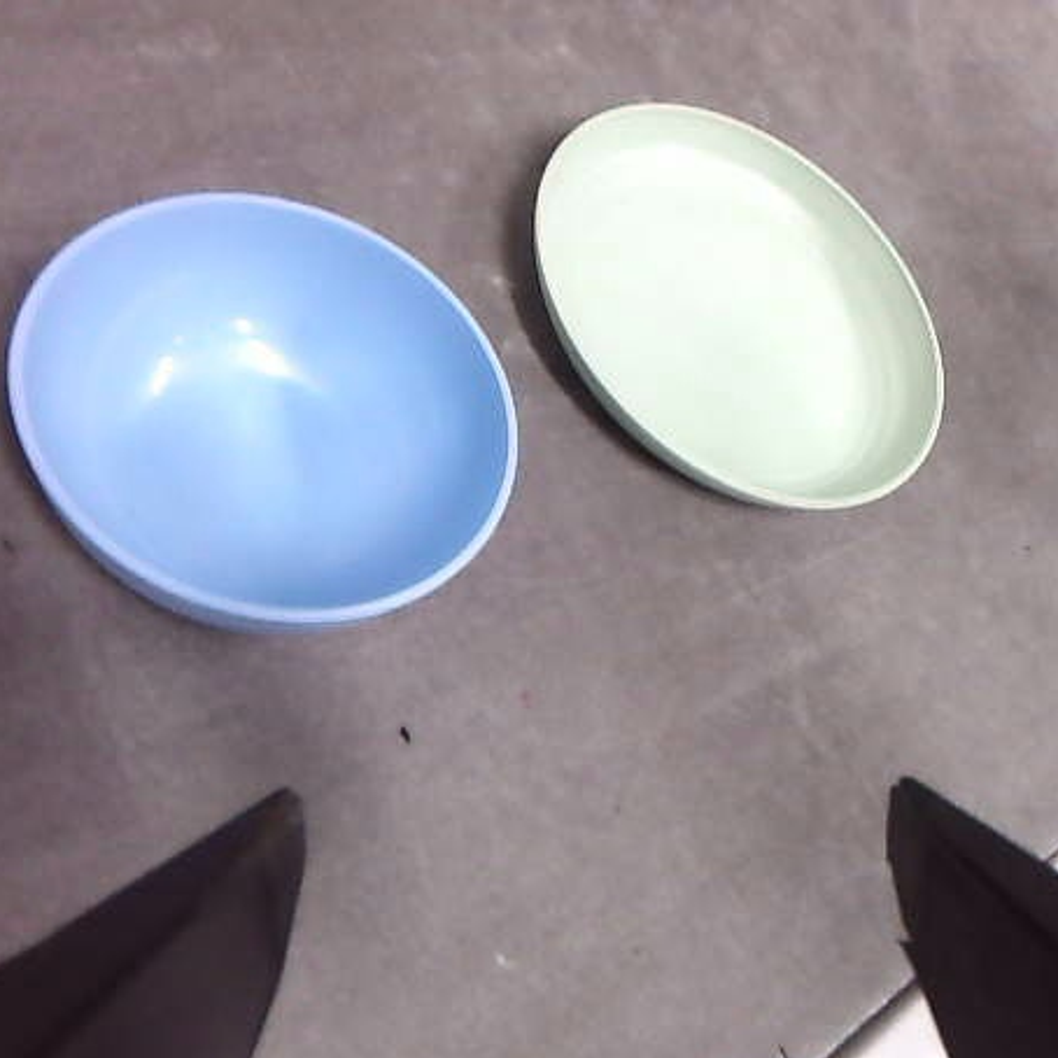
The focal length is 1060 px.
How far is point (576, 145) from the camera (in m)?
0.440
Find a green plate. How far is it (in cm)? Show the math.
Location: (730, 301)
Edges: (578, 129), (891, 487)
Span in pixels = √((891 - 578)² + (487 - 129)²) = 476 px
Physical span ≈ 19.9 cm
Depth = focal length × physical span / span in pixels = 1060 × 19.9 / 476 = 44.3 cm
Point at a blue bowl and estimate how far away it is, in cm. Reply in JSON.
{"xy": [264, 413], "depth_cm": 34.1}
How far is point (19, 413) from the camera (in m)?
0.258
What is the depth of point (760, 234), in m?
0.499
